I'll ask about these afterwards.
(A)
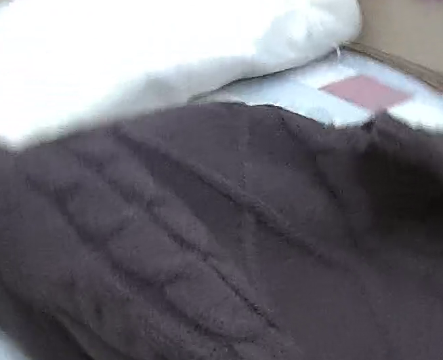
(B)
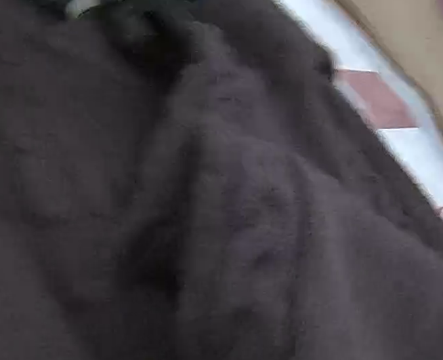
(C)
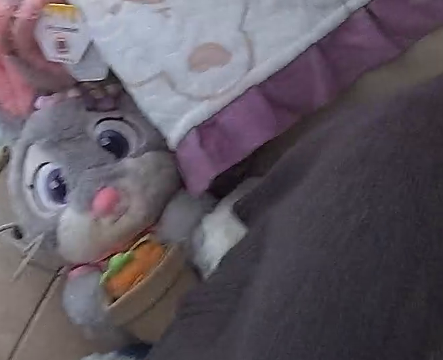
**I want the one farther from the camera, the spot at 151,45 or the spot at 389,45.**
The spot at 151,45

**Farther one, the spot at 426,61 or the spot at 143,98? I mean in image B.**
The spot at 426,61

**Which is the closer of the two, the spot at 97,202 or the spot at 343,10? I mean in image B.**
The spot at 97,202

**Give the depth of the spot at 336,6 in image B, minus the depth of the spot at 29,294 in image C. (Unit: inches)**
-4.2 in

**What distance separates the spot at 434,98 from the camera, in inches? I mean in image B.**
17.9 in

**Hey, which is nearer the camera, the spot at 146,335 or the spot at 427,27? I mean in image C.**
The spot at 427,27

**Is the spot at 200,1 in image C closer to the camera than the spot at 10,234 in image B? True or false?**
False

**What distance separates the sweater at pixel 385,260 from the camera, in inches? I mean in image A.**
10.2 in

